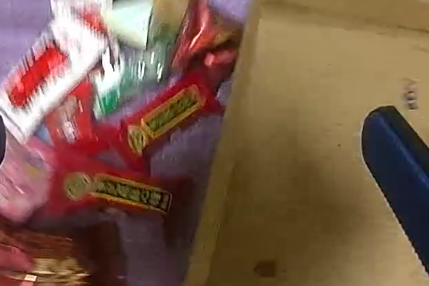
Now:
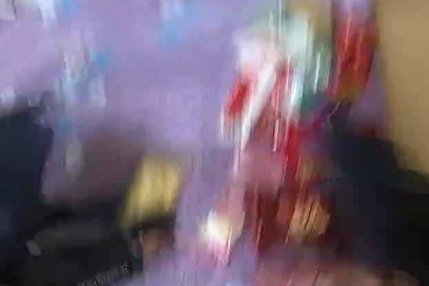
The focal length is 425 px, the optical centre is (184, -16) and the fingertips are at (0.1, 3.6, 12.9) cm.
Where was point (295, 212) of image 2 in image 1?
[48, 246]
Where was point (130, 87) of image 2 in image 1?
out of view
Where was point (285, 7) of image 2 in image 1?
out of view
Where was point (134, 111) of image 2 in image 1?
out of view
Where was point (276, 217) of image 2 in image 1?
[17, 243]
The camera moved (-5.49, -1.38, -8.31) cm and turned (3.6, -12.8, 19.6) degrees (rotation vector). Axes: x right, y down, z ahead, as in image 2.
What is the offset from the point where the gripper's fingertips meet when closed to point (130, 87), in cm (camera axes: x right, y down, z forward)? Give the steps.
Match in image 1: out of view, so can't triangulate
Depth ≈ 37.6 cm
Right of the camera ≈ -4.9 cm
Down from the camera ≈ 9.4 cm
From the fingertips = (right, down, depth) - fingertips = (-4.9, 9.4, 37.6) - (0.1, 3.6, 12.9) = (-5.0, 5.8, 24.7) cm
Would the fingertips close on that exact spot? no
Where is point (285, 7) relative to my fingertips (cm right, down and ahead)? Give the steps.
Match in image 1: out of view, so can't triangulate
Depth ≈ 35.3 cm
Right of the camera ≈ 8.6 cm
Down from the camera ≈ 1.9 cm
From the fingertips = (right, down, depth) - fingertips = (8.6, 1.9, 35.3) - (0.1, 3.6, 12.9) = (8.5, -1.7, 22.4) cm
Would the fingertips close on that exact spot? no
